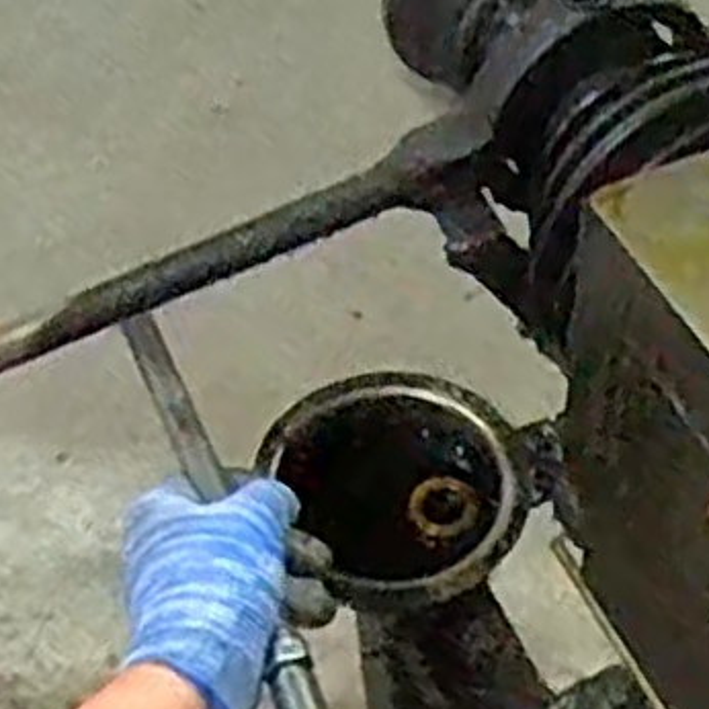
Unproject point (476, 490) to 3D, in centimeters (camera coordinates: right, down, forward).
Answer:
(6.2, 6.9, 67.3)

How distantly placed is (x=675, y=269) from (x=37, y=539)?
4.435 feet

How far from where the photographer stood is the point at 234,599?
1.613 feet

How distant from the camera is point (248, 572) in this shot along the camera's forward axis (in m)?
0.502

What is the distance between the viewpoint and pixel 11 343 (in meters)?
0.535

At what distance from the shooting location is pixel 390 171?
0.582 metres

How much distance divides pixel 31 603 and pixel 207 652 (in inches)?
47.61

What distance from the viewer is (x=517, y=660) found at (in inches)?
25.73

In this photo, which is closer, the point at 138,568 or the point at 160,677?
the point at 160,677

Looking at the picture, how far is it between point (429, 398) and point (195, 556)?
0.700 ft

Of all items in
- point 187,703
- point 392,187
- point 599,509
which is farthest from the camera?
point 392,187

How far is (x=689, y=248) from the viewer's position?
1.370ft

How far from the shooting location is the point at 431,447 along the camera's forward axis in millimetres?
680

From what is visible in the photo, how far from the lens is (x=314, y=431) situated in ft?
2.250

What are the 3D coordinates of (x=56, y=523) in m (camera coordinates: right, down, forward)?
(-0.362, 0.206, 1.654)

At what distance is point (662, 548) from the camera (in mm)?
474

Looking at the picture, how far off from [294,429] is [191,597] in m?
0.205

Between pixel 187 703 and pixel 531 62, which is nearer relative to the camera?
pixel 187 703

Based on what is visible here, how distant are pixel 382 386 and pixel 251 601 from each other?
0.216m

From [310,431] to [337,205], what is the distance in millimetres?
153

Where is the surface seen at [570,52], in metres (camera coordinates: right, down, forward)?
(0.091, -0.127, 0.553)

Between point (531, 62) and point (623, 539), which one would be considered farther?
point (531, 62)

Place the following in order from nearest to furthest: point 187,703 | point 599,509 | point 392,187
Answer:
point 187,703 → point 599,509 → point 392,187
